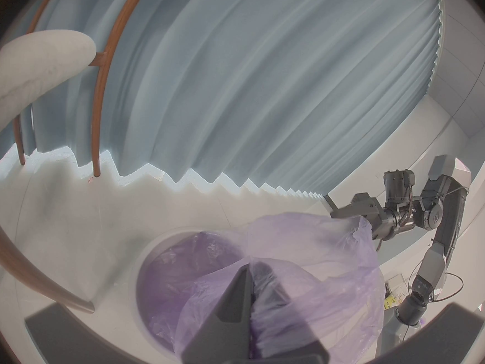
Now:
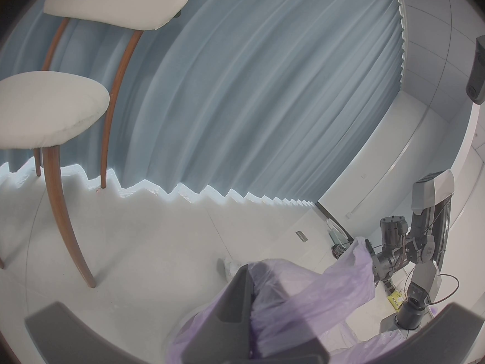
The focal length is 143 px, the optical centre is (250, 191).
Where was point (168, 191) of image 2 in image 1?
[176, 179]
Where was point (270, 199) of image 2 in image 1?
[285, 190]
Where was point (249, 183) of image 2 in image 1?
[268, 173]
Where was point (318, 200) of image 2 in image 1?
[328, 193]
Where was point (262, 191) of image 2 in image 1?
[278, 181]
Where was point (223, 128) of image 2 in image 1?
[251, 108]
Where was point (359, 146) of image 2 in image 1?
[379, 144]
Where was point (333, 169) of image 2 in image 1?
[349, 164]
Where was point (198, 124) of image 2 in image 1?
[222, 99]
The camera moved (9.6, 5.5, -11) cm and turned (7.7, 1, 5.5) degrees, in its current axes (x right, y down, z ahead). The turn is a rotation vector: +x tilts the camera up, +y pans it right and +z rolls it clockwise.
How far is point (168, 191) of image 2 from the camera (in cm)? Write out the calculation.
Same point in image 1: (176, 179)
Lens distortion: too large to triangulate
Estimated depth ≈ 66.1 cm
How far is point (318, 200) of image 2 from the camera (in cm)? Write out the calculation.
Same point in image 1: (328, 193)
Lens distortion: too large to triangulate
Estimated depth ≈ 239.8 cm
